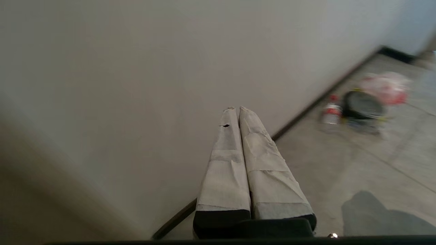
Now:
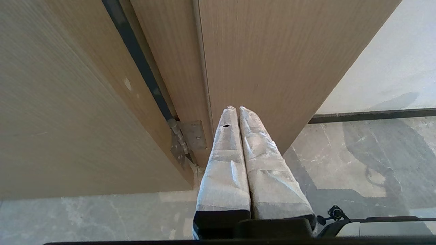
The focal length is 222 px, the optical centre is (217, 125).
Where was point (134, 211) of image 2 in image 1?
out of view
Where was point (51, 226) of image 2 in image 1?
out of view
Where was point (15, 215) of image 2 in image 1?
out of view
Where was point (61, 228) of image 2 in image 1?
out of view
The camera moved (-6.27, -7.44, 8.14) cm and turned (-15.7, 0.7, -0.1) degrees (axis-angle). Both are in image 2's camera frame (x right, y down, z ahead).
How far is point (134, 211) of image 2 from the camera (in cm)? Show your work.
In image 1: out of view, so can't triangulate
Estimated depth ≈ 66.4 cm
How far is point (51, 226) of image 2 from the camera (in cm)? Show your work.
In image 1: out of view, so can't triangulate
Estimated depth ≈ 65.0 cm
